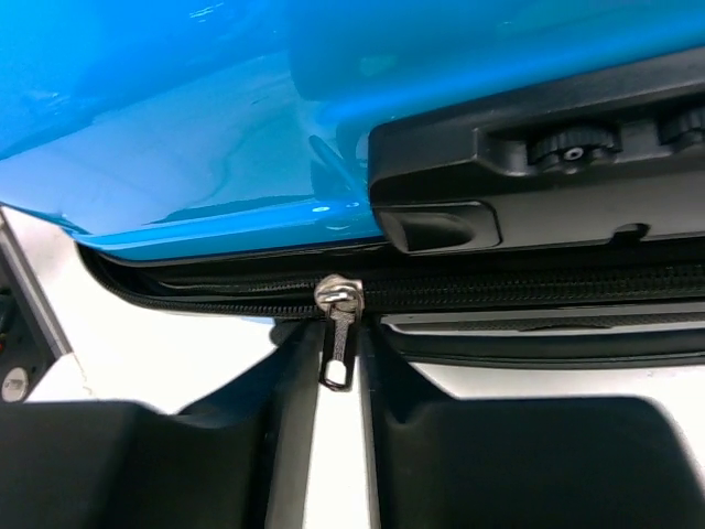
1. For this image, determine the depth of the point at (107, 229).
13.7 cm
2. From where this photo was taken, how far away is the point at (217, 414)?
6.8 cm
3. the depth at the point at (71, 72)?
7.7 cm
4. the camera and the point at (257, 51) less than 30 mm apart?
no
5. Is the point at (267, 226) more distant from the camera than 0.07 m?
yes
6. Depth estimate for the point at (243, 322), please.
29.4 cm
